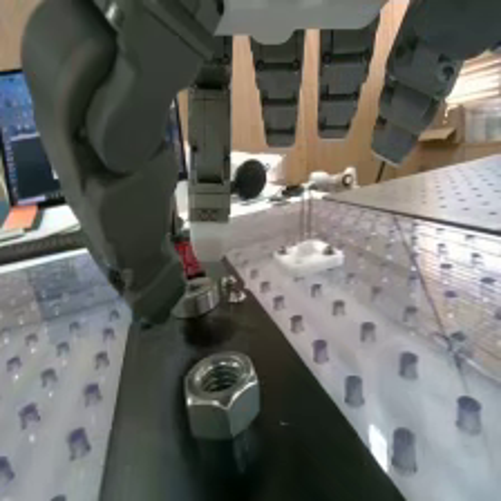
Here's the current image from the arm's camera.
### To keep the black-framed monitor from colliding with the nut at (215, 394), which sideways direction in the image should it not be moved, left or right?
Right.

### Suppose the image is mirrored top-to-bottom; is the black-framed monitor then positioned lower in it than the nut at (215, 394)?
Yes.

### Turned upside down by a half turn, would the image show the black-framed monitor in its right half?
Yes.

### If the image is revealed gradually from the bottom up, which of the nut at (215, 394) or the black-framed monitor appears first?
The nut.

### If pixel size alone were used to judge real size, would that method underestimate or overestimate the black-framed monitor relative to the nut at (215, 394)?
Underestimate.

